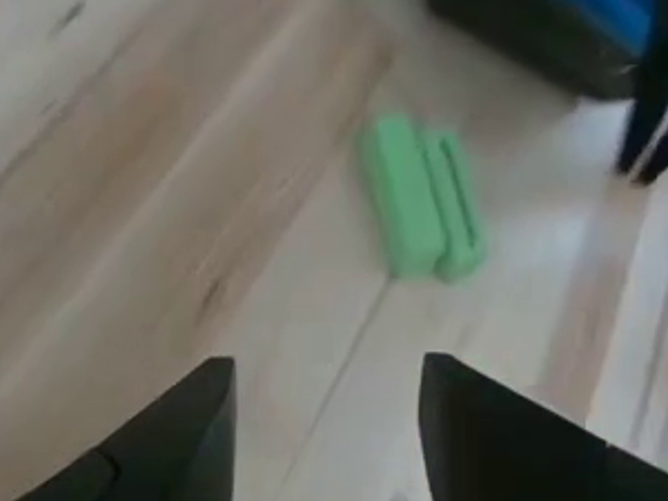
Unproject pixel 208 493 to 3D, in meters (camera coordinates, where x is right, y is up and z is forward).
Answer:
(-0.014, -0.027, 0.079)

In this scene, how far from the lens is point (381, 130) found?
0.268 metres

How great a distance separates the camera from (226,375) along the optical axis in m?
0.096

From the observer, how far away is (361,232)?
26.5 cm

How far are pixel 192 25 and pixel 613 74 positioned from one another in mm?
207

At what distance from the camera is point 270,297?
233 mm

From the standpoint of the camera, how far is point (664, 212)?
429 millimetres

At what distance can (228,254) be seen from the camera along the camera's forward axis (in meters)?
0.224

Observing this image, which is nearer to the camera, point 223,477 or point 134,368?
point 223,477

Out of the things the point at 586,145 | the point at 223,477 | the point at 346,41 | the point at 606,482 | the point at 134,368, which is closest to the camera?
the point at 606,482

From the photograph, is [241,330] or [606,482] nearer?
[606,482]

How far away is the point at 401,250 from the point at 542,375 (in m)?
0.102

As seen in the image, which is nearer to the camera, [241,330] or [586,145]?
[241,330]

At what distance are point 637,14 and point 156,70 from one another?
0.220m

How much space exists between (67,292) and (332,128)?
118mm

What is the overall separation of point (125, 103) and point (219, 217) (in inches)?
1.75

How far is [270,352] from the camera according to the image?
229 millimetres

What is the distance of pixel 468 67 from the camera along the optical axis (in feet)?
1.068

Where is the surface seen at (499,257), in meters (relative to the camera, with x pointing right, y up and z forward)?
(0.070, -0.003, 0.317)

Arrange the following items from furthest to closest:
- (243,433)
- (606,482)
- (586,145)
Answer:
(586,145)
(243,433)
(606,482)

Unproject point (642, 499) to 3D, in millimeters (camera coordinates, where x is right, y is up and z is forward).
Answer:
(27, -22, 66)

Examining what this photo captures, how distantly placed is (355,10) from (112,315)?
0.157 m

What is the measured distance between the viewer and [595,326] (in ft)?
1.178
